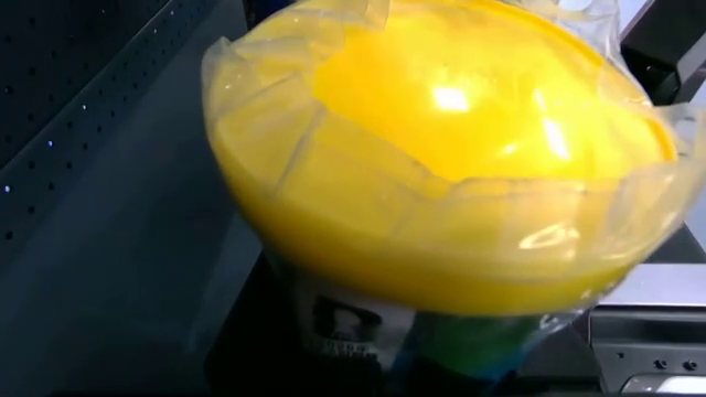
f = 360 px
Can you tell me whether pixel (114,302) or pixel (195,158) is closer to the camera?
Pixel (114,302).
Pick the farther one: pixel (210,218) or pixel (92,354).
Pixel (210,218) is deeper.
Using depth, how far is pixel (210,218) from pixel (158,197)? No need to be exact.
5 centimetres or so.
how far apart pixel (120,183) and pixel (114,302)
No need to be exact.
Estimated: 11 centimetres.
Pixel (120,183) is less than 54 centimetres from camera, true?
yes
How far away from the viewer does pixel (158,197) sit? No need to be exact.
Roughly 29 centimetres from the viewpoint.
